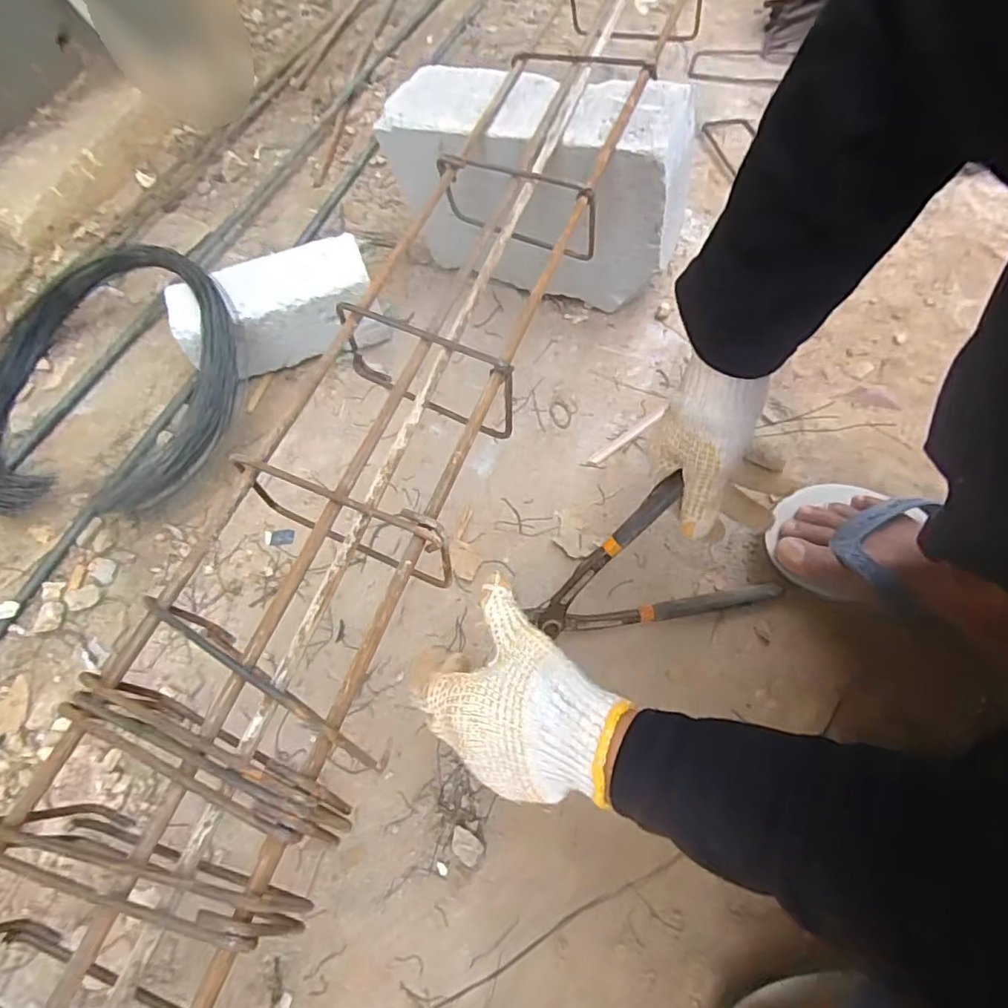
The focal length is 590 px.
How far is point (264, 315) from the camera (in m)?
0.584
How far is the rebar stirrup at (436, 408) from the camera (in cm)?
42.0
